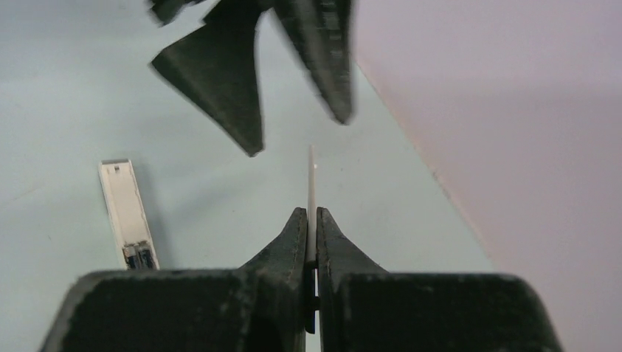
how much behind pixel (160, 145) is pixel (514, 105)
Give it in mm.
206 millimeters

how much behind pixel (137, 233) is pixel (398, 156)
Give it in mm.
364 millimeters

Not the pixel distance, the real one: how far is pixel (432, 187) from pixel (514, 105)? Give it in mm.
219 millimeters

How far would I have to move to get from pixel (450, 49) to pixel (160, 145) in a straight line? Give it in mm.
575 millimeters

I'd like the distance from the camera to pixel (432, 187). Give it in mm.
688 millimeters

Where along the depth axis is pixel (394, 161), counting from the camera? Give it in mm.
651 millimeters

